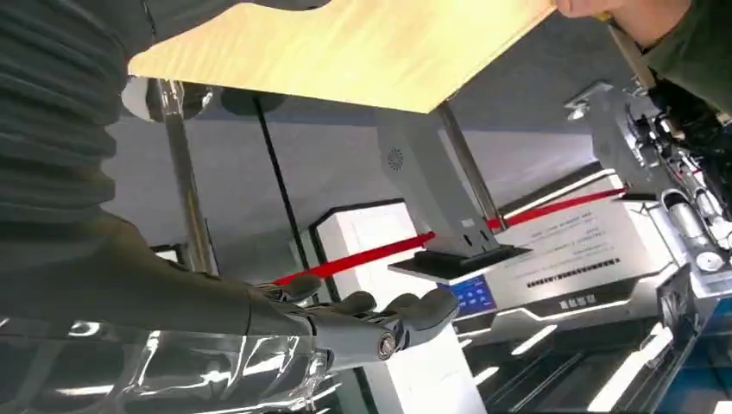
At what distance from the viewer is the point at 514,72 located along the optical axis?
2353mm

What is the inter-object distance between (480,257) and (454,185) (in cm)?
30.6

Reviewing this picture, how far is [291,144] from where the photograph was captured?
2.186m

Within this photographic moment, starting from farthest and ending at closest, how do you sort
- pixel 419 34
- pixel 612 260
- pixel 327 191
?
pixel 612 260, pixel 327 191, pixel 419 34

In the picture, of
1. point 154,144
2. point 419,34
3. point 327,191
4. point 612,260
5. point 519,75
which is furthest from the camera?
point 612,260

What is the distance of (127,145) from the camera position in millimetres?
1695

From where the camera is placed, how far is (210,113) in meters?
1.713

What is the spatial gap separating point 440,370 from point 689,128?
2.646m

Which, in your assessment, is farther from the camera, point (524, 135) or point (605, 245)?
point (605, 245)

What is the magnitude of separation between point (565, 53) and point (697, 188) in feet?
3.906

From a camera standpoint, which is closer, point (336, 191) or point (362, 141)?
point (362, 141)

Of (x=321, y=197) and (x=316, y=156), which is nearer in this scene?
(x=316, y=156)

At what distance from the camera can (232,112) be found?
1732mm

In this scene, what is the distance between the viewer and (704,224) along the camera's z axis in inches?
61.71

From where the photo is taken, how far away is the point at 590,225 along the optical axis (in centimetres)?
595.3

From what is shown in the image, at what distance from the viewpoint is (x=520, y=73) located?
7.844ft

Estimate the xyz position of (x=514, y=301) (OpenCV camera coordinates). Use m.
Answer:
(2.765, 1.714, 6.972)

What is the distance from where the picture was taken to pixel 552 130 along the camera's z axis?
3664 millimetres

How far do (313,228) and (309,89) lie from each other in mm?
3415

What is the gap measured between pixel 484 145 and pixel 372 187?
1.091 m

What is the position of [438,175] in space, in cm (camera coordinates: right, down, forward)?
(28.1, -13.4, 145.1)

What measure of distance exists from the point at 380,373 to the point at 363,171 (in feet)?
5.814

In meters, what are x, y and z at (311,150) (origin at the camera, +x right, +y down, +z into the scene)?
(-0.343, -0.371, 2.326)
